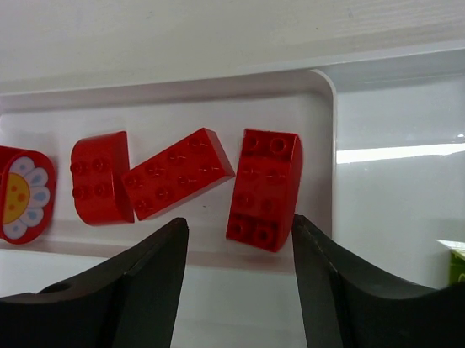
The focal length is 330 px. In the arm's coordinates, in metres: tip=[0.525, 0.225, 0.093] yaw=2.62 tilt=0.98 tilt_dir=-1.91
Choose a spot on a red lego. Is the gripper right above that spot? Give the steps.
Red lego: pixel (269, 173)
Spot straight below the gripper: (257, 220)
Error right in the picture ≈ 0.007 m
Error up in the picture ≈ 0.026 m
Picture right, in the arm's axes = (cos(yaw), sin(yaw)) = (cos(2.62), sin(2.62)) = (-0.867, 0.498)
Picture up, in the arm's axes = (-sin(yaw), cos(yaw)) = (-0.498, -0.867)
Move = error right × picture right + error up × picture up = 0.007 × (-0.867, 0.498) + 0.026 × (-0.498, -0.867) = (-0.019, -0.019) m
Goal = tip + move = (0.525, 0.225) + (-0.019, -0.019) = (0.506, 0.206) m
Distance to move = √((-0.019)² + (-0.019)²) = 0.027 m
Lined up (within 0.02 m)? 0.027 ≥ 0.02, so no
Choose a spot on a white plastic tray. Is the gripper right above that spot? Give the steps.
White plastic tray: pixel (407, 129)
Spot straight below the gripper: (257, 220)
Error right in the picture ≈ 0.081 m
Error up in the picture ≈ 0.050 m
Picture right, in the arm's axes = (cos(yaw), sin(yaw)) = (cos(2.62), sin(2.62)) = (-0.867, 0.498)
Picture up, in the arm's axes = (-sin(yaw), cos(yaw)) = (-0.498, -0.867)
Move = error right × picture right + error up × picture up = 0.081 × (-0.867, 0.498) + 0.050 × (-0.498, -0.867) = (-0.095, -0.003) m
Goal = tip + move = (0.525, 0.225) + (-0.095, -0.003) = (0.430, 0.222) m
Distance to move = √((-0.095)² + (-0.003)²) = 0.095 m
Lined up (within 0.02 m)? 0.095 ≥ 0.02, so no
